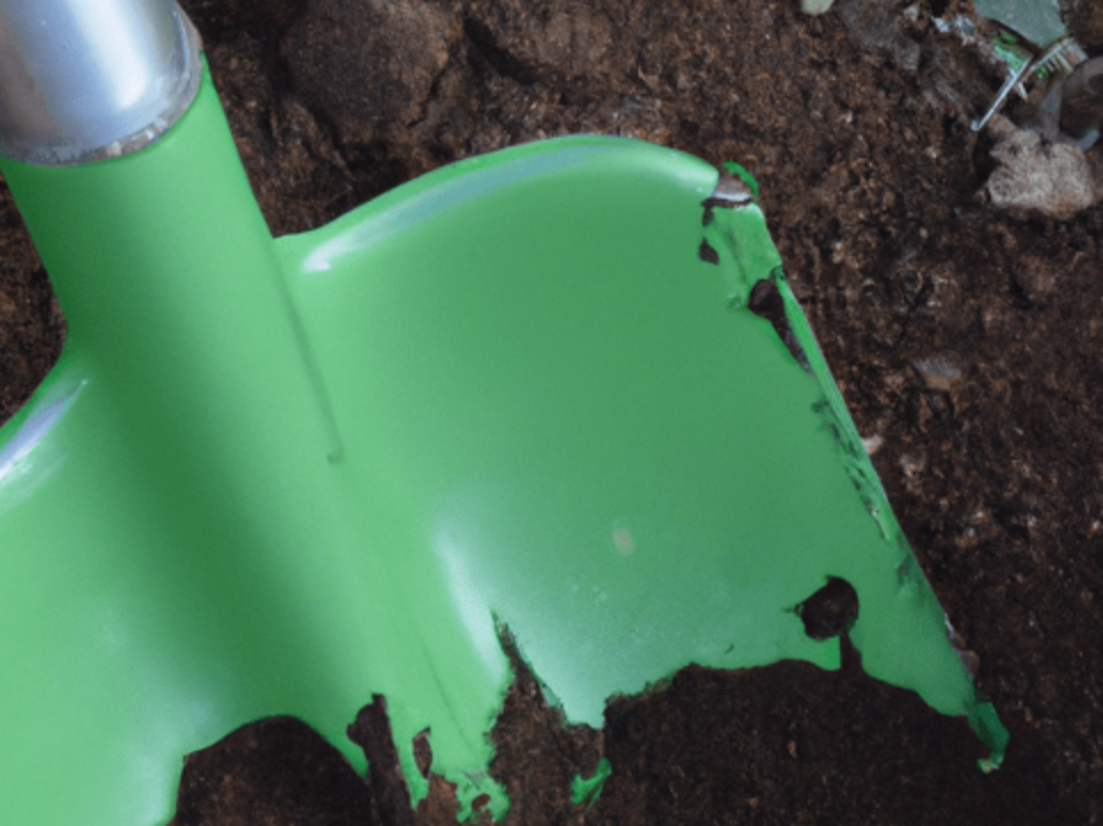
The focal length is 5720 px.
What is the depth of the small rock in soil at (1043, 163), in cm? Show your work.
Edge pixels: (985, 182), (1102, 182)
True size ≈ 2.2 cm
Apparent size = 1102 - 985 = 117 px
Depth = focal length × true size / apparent size = 5720 × 2.2 / 117 = 107.6 cm
